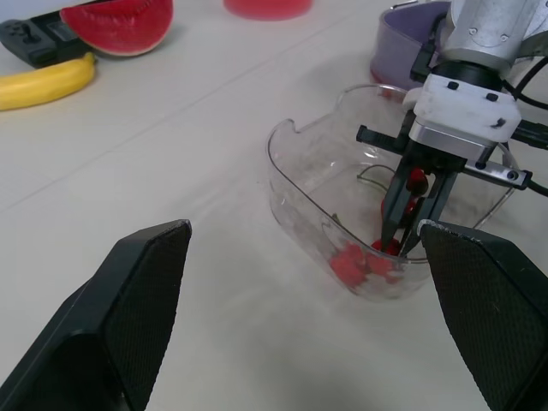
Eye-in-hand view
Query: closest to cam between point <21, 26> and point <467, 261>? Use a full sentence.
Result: The nearer to the camera, of point <21, 26> and point <467, 261>, is point <467, 261>.
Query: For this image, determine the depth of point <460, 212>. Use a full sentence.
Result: The camera sees point <460, 212> at a depth of 29.4 cm.
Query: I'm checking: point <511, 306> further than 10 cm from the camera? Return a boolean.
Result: False
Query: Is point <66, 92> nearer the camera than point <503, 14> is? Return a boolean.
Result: False
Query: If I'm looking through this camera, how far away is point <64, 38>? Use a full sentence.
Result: Measured from the camera, point <64, 38> is 42.8 cm away.
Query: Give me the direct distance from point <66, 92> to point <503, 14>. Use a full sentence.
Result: The straight-line distance between point <66, 92> and point <503, 14> is 43.3 cm.
